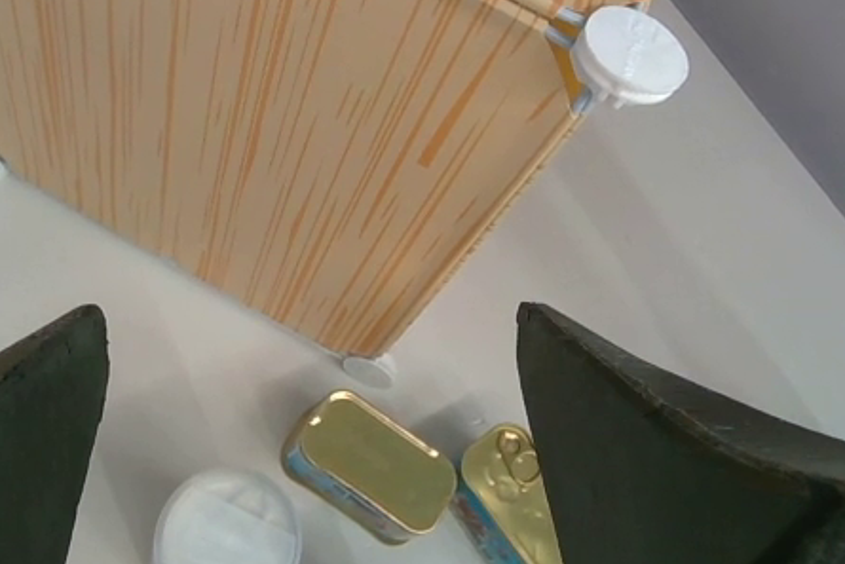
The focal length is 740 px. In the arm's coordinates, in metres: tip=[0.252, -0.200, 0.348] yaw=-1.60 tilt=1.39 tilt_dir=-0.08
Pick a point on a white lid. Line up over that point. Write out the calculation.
White lid: at (228, 542)
Spot straight below the gripper: (204, 504)
Error right in the picture ≈ 0.011 m
Error up in the picture ≈ -0.016 m
Picture right, in the arm's axes = (cos(yaw), sin(yaw)) = (cos(-1.60), sin(-1.60)) = (-0.029, -1.000)
Picture up, in the arm's axes = (-sin(yaw), cos(yaw)) = (1.000, -0.029)
Move = error right × picture right + error up × picture up = 0.011 × (-0.029, -1.000) + (-0.016) × (1.000, -0.029) = (-0.016, -0.011) m
Goal = tip + move = (0.252, -0.200) + (-0.016, -0.011) = (0.236, -0.211) m
Length of the move = √((-0.016)² + (-0.011)²) = 0.019 m
Lined up before the move (within 0.02 m)? 0.019 < 0.02, so yes
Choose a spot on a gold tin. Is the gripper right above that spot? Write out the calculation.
Gold tin: at (346, 451)
Spot straight below the gripper: (204, 504)
Error right in the picture ≈ 0.087 m
Error up in the picture ≈ 0.044 m
Picture right, in the arm's axes = (cos(yaw), sin(yaw)) = (cos(-1.60), sin(-1.60)) = (-0.029, -1.000)
Picture up, in the arm's axes = (-sin(yaw), cos(yaw)) = (1.000, -0.029)
Move = error right × picture right + error up × picture up = 0.087 × (-0.029, -1.000) + 0.044 × (1.000, -0.029) = (0.041, -0.088) m
Goal = tip + move = (0.252, -0.200) + (0.041, -0.088) = (0.293, -0.288) m
Length of the move = √(0.041² + (-0.088)²) = 0.097 m
Lined up (within 0.02 m)? 0.097 ≥ 0.02, so no
